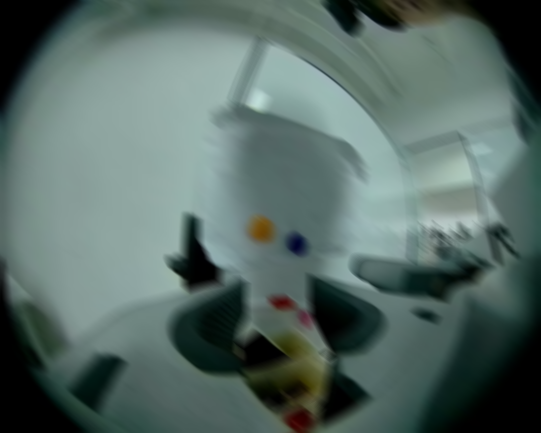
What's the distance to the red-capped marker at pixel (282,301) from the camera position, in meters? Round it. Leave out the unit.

0.16

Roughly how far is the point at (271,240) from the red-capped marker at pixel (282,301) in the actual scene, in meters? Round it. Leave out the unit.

0.09

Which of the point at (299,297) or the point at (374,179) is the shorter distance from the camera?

point at (299,297)

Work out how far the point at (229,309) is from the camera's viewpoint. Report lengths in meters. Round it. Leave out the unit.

0.08

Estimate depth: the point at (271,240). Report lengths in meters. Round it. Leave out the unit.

0.17

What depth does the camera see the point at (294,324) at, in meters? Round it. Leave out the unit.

0.18

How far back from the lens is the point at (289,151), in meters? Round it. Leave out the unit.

0.18

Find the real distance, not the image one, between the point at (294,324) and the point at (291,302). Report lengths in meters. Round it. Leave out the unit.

0.06

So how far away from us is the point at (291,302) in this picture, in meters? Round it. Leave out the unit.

0.16

